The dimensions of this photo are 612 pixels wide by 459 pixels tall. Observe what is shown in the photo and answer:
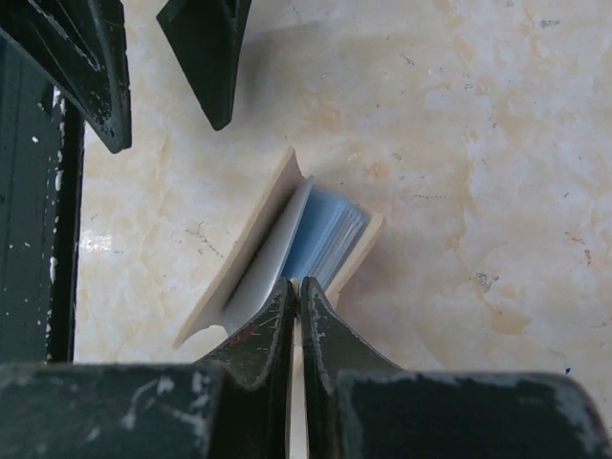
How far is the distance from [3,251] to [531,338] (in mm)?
355

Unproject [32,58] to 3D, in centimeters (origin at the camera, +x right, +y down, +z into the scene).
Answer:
(-11.7, -7.3, 17.7)

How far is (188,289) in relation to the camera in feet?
0.880

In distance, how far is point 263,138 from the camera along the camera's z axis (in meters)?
0.269

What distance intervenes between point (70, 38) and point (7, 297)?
0.692ft

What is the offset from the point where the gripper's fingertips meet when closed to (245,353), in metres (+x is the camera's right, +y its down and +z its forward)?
(-0.010, 0.003, -0.066)

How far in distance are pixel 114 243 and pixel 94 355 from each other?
7.6cm

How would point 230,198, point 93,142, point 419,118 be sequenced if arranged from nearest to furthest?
point 419,118 < point 230,198 < point 93,142

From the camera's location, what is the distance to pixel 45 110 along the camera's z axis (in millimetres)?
309

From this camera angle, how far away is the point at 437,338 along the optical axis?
0.232 metres

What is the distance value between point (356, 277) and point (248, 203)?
0.084m

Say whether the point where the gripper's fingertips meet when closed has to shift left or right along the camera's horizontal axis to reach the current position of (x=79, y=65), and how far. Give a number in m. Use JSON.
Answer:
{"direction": "left", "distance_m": 0.095}

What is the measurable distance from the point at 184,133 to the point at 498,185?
20.3 cm

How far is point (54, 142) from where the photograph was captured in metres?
0.304

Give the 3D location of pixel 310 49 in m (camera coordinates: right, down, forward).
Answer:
(0.003, -0.118, 0.270)

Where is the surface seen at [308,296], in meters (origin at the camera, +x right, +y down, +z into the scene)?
(0.001, 0.020, 0.123)

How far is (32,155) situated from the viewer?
1.004 ft

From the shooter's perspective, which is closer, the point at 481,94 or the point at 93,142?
the point at 481,94

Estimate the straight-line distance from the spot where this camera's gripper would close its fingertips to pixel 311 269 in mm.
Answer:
44

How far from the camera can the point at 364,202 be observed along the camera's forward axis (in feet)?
0.820

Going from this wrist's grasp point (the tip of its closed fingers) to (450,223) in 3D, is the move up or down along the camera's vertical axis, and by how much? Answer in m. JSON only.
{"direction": "up", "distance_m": 0.025}

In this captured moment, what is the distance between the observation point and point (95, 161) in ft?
0.971

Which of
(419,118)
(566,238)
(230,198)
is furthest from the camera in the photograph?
(230,198)

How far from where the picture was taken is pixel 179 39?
0.244 metres

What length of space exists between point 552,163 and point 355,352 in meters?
0.204

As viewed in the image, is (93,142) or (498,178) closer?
(498,178)

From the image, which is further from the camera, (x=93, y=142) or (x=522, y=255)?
(x=93, y=142)
